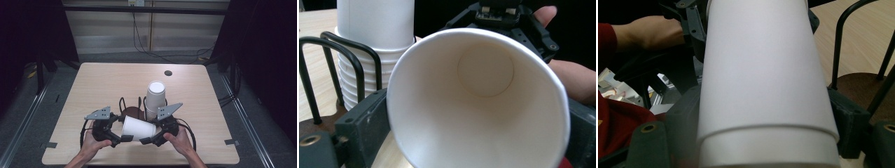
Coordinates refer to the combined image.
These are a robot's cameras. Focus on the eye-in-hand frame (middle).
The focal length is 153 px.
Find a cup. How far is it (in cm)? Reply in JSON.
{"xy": [481, 105], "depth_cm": 12.9}
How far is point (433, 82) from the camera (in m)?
0.095
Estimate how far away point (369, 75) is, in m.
0.175
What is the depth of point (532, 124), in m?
0.073
